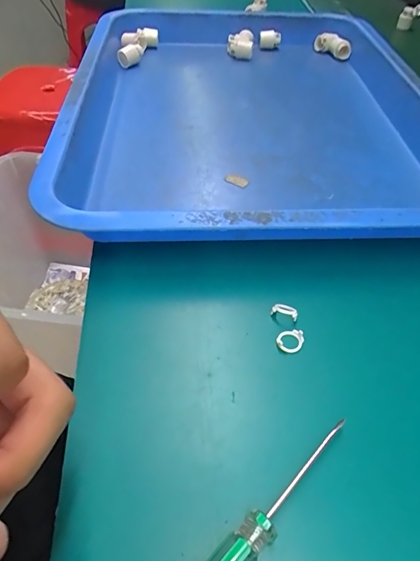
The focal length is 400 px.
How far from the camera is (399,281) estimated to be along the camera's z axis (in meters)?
0.294

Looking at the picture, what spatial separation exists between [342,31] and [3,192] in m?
0.812

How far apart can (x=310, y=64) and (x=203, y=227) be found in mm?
423

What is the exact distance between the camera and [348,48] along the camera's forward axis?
0.532 m

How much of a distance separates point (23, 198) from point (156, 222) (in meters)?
0.871

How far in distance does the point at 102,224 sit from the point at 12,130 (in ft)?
3.254

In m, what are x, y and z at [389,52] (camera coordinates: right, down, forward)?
(0.202, -0.257, 0.453)

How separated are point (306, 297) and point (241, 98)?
397 mm

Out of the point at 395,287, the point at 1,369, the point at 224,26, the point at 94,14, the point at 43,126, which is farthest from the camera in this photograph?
the point at 94,14

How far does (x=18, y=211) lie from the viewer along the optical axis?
980 millimetres

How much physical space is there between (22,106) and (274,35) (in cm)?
81.5

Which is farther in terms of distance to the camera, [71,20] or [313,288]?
[71,20]

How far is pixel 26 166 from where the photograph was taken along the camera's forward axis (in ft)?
3.292

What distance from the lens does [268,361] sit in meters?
0.316

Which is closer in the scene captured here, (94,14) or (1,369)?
(1,369)

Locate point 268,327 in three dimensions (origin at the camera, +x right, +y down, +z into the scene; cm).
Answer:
(4.5, 3.6, 30.5)

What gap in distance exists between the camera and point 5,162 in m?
0.999

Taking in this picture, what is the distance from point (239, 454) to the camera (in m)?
0.321

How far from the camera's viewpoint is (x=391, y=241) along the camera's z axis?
11.65 inches

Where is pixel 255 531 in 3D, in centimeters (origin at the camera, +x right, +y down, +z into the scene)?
(1.9, 10.2, 16.4)

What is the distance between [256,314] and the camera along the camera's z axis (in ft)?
0.993

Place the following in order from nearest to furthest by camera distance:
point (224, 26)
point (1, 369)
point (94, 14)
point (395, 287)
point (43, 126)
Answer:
point (1, 369), point (395, 287), point (224, 26), point (43, 126), point (94, 14)

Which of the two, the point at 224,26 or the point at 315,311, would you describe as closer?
the point at 315,311
